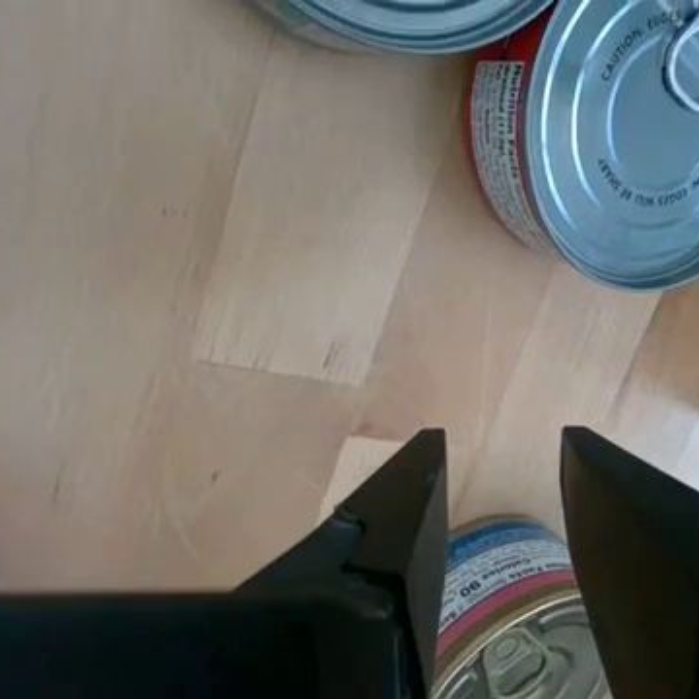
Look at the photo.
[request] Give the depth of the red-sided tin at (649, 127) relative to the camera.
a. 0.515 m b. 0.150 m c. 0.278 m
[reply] b. 0.150 m
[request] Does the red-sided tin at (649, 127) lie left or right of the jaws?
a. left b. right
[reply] b. right
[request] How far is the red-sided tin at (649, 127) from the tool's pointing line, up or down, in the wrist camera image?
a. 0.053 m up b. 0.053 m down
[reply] a. 0.053 m up
